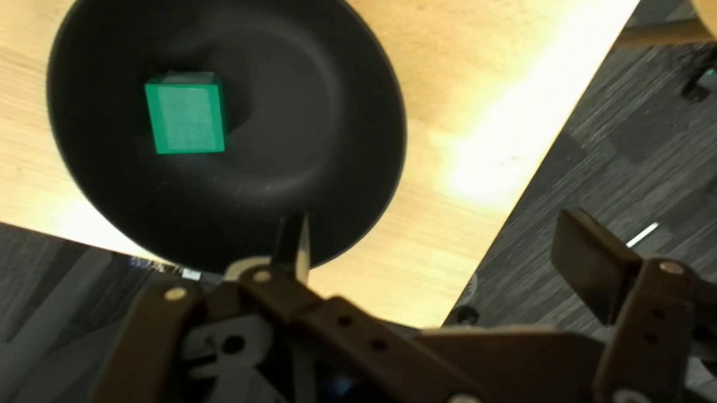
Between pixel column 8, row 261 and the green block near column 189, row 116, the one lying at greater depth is pixel column 8, row 261.
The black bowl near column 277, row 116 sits 11.2 inches from the camera.
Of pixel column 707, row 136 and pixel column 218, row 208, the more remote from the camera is pixel column 707, row 136.
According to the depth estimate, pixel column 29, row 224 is 12.5 inches from the camera.
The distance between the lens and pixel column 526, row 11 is 10.3 inches.
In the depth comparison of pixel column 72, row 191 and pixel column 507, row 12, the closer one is pixel column 507, row 12.
